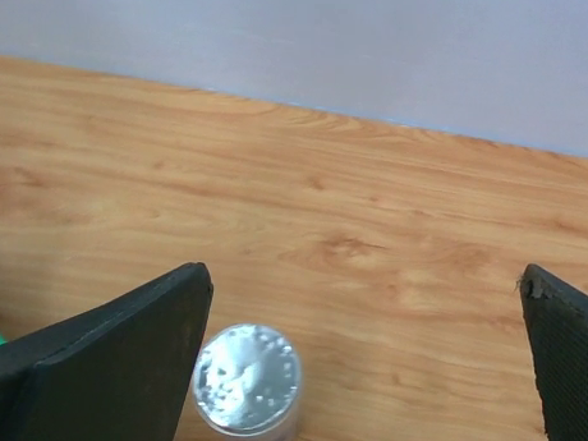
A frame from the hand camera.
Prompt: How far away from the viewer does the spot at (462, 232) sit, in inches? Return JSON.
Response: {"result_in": 20.0}

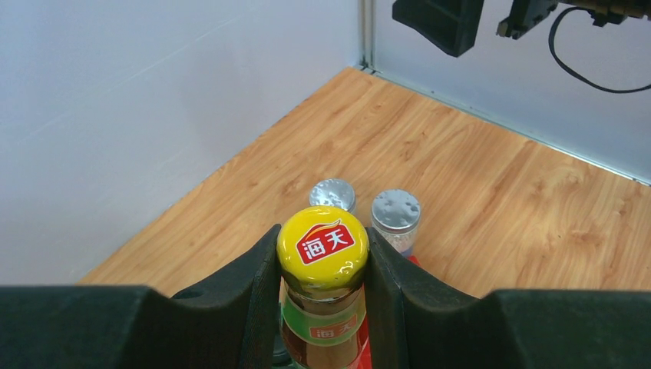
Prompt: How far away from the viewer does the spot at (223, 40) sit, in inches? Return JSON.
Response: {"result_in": 21.1}

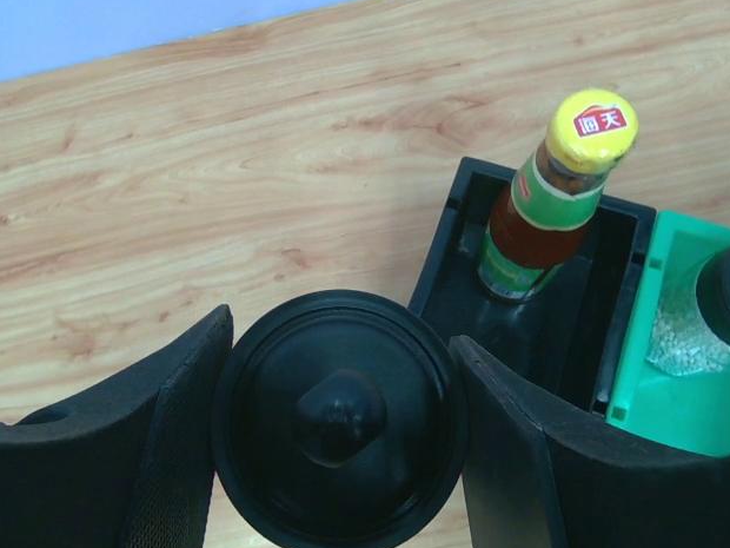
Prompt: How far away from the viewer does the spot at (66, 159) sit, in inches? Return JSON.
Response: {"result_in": 17.7}

